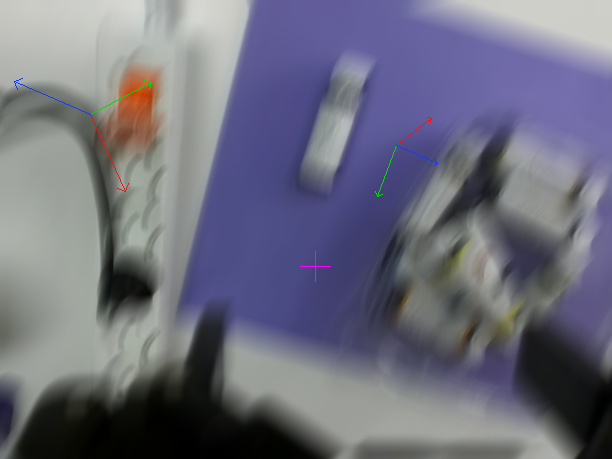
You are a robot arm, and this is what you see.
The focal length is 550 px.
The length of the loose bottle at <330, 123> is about 8cm.
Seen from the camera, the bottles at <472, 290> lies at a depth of 37cm.
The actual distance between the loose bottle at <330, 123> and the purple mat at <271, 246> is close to 10cm.
